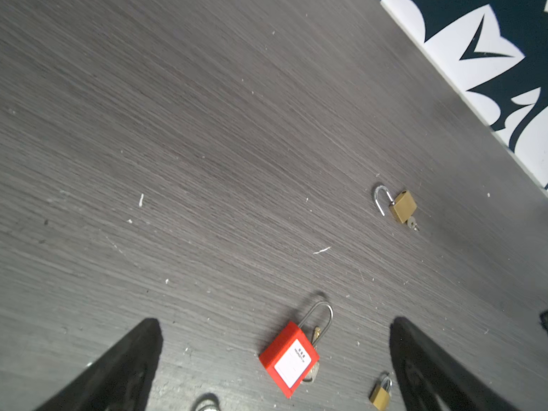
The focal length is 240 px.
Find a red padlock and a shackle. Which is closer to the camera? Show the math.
Red padlock: at (288, 359), depth ≈ 22.1 cm
Shackle: at (321, 303), depth ≈ 25.3 cm
Comparison: 22.1 < 25.3
Closer to the camera: red padlock
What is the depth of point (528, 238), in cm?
46.8
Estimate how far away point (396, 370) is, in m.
0.09
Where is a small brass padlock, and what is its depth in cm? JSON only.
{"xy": [380, 397], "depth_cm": 27.6}
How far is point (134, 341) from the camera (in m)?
0.08
